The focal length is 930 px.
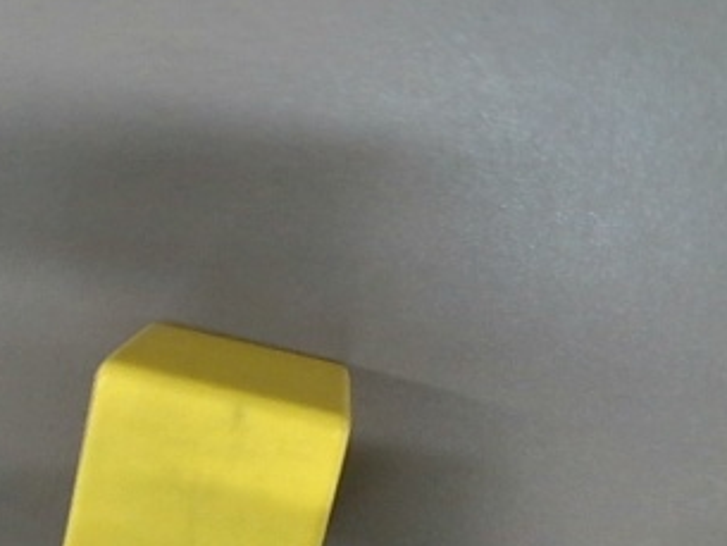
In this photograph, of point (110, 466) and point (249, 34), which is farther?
point (249, 34)

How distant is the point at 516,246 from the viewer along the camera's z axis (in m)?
0.218

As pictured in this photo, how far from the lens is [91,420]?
0.175 m

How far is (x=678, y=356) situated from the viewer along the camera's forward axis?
0.728ft

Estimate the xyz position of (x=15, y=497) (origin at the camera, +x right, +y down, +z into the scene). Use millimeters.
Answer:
(-87, 56, 222)

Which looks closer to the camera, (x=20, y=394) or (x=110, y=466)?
(x=110, y=466)

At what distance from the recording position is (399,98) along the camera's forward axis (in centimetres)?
21.4

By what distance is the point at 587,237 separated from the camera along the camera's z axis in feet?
0.717

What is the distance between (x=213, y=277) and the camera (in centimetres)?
21.8

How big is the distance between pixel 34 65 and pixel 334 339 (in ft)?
0.316

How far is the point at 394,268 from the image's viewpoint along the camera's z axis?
21.8 centimetres

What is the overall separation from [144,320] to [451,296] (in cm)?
7.3

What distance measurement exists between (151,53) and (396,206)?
67 mm

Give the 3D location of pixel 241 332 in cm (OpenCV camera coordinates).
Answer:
(-2.9, 1.4, 21.9)

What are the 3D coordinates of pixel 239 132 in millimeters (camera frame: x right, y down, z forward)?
(-29, -33, 214)

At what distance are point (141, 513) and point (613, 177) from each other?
0.419ft

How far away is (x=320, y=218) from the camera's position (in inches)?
8.53

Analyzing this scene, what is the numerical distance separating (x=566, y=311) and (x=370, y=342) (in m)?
0.046

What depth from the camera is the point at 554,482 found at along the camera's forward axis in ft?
0.736

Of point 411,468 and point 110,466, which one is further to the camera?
point 411,468

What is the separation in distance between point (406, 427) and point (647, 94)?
94 mm
